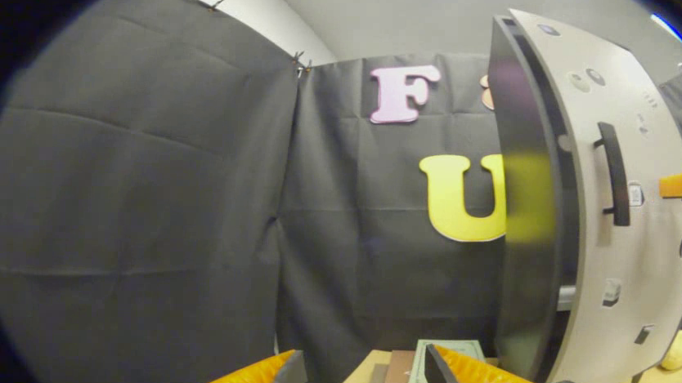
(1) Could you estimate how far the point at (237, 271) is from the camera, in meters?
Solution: 0.74 meters, roughly.
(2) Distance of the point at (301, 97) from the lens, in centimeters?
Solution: I'd estimate 113 centimeters.
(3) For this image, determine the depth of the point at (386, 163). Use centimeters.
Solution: Depth: 93 centimeters.
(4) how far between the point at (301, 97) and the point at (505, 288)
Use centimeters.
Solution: 116 centimeters or so.
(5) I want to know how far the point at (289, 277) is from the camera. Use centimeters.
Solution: I'd say 90 centimeters.
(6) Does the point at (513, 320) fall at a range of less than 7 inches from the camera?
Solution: No
